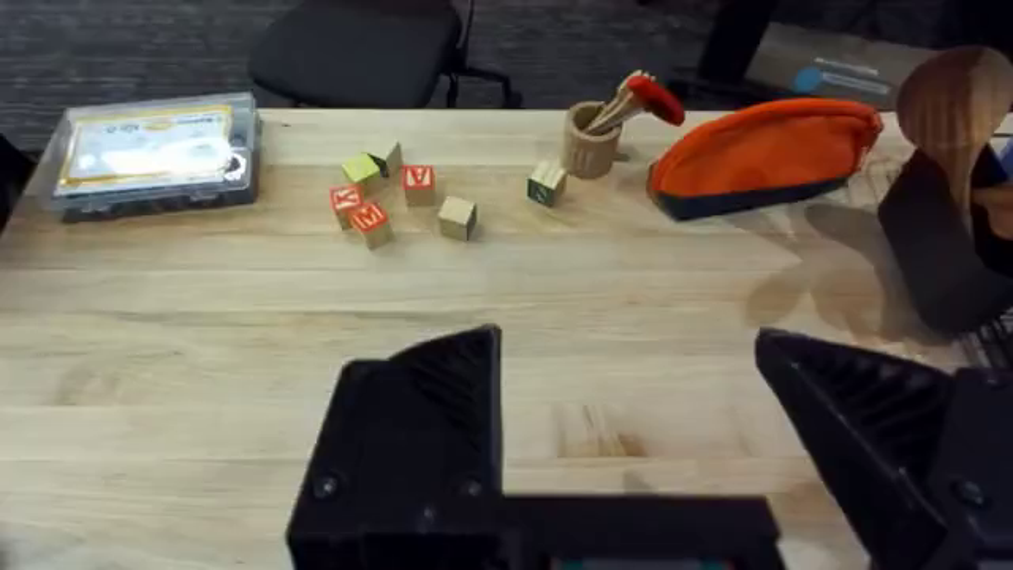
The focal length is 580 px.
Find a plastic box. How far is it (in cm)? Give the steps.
Pixel: (159, 151)
Edges: (41, 168), (260, 145)
Size in pixels = √((260 − 41)² + (168 − 145)²) = 220 px
Real size ≈ 23.5 cm
Distance from the camera = focal length × real size / size in pixels = 580 × 23.5 / 220 = 62.0 cm
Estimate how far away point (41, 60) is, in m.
2.100
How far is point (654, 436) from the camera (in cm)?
48.9
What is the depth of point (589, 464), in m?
0.476
